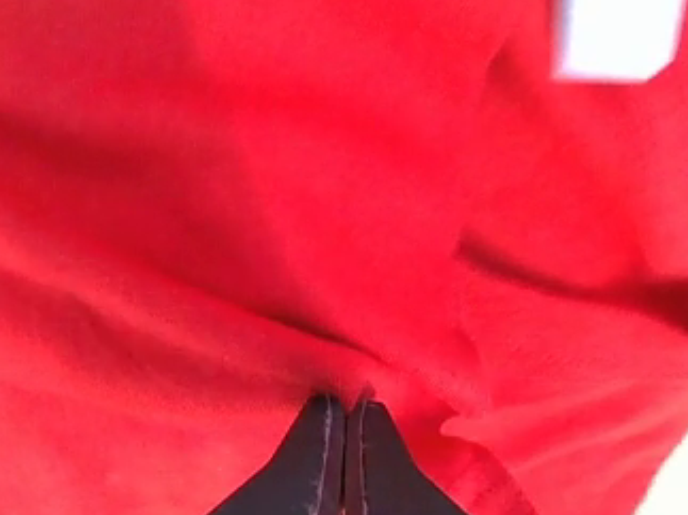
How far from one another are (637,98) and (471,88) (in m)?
0.029

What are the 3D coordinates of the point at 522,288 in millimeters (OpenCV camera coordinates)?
(38, 7, 177)

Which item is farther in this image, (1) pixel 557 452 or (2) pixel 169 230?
(1) pixel 557 452

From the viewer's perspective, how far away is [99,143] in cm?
14.8

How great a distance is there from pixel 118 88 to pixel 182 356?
0.177ft

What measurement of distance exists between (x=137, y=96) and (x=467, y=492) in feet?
0.402

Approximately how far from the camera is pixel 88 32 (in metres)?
0.140

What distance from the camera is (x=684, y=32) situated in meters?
0.146

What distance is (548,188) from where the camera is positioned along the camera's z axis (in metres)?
0.168

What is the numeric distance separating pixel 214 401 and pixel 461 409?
5.5 centimetres

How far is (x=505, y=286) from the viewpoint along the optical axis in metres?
0.176

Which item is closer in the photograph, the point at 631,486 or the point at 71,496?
the point at 71,496

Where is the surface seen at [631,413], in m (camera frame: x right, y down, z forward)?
(0.070, 0.038, 0.199)

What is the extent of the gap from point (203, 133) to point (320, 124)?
0.82 inches

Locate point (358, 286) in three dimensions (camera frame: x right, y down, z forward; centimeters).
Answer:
(0.3, 0.6, 16.6)

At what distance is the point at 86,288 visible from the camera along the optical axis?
157 millimetres

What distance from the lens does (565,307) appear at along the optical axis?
17.9cm

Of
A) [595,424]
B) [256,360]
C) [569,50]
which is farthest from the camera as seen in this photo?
[595,424]

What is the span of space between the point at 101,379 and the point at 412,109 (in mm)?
81

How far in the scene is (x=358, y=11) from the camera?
144mm

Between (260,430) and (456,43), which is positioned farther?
(260,430)

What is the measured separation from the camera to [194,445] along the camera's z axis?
0.184 meters

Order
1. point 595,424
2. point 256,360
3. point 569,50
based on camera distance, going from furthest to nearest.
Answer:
point 595,424, point 256,360, point 569,50
